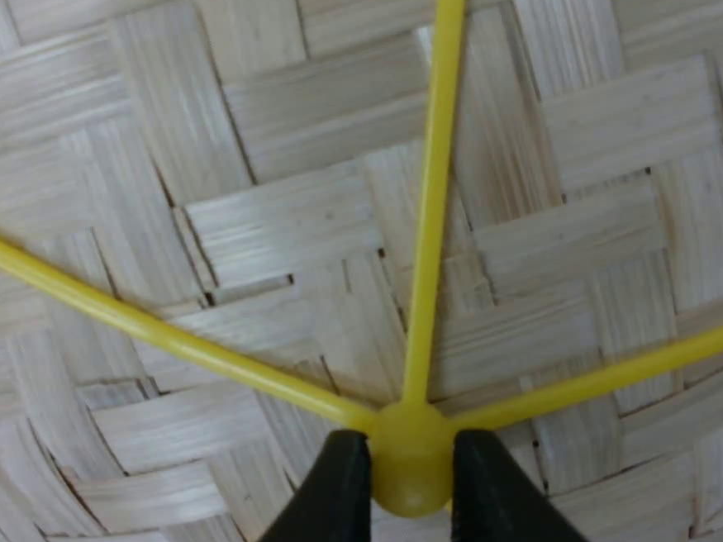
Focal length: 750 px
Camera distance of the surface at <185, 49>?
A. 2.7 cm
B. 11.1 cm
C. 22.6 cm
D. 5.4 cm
B. 11.1 cm
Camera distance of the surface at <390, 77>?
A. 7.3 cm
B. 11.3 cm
B. 11.3 cm
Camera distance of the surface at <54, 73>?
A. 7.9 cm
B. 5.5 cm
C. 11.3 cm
C. 11.3 cm
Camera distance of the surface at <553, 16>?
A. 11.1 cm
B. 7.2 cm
A. 11.1 cm
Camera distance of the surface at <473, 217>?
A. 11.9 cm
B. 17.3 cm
A. 11.9 cm
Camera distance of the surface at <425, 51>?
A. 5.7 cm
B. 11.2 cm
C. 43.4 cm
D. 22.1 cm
B. 11.2 cm
